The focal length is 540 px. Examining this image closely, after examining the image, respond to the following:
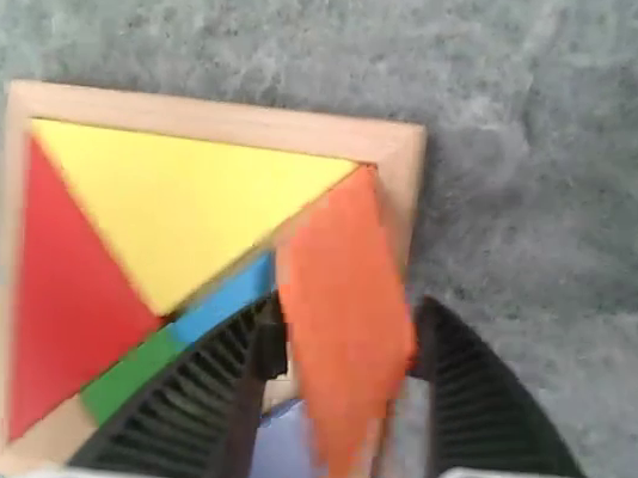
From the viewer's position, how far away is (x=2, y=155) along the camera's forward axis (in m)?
0.175

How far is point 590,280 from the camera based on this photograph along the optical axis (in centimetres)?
12.5

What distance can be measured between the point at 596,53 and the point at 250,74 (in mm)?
86

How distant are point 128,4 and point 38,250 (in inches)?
3.03

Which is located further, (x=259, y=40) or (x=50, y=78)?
(x=50, y=78)

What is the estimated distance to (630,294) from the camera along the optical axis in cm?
12.3

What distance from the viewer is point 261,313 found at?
11.8cm

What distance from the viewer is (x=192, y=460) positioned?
3.22 inches

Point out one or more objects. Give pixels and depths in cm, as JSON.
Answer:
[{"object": "square wooden tray", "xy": [222, 105], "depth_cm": 14.1}, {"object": "red triangle", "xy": [67, 276], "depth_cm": 16.3}]

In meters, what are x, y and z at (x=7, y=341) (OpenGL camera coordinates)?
(-0.097, -0.032, -0.174)

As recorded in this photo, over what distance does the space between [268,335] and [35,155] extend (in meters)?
0.099

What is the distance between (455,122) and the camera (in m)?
0.130

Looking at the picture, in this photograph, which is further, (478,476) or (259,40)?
(259,40)

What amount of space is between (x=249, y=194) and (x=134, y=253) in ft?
0.131

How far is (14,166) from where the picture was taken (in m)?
0.167

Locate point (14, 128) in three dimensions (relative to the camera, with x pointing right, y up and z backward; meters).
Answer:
(-0.091, 0.033, -0.165)

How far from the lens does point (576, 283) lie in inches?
4.97
